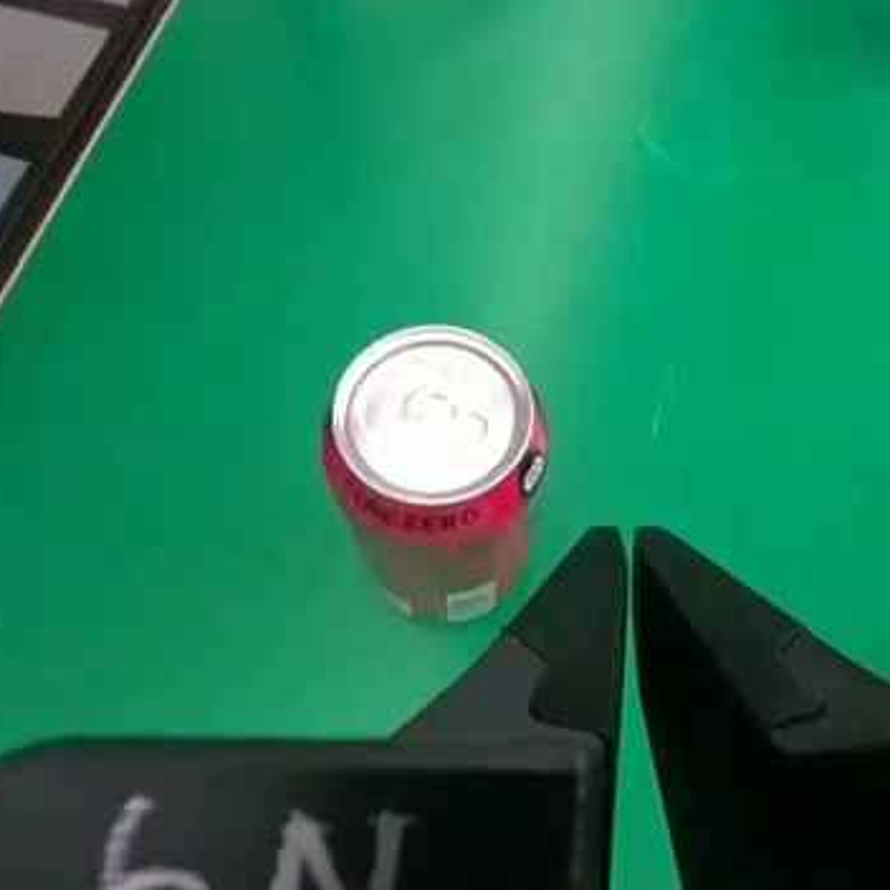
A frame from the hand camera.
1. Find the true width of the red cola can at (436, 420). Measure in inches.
2.3 in
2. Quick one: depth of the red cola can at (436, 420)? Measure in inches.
8.8 in
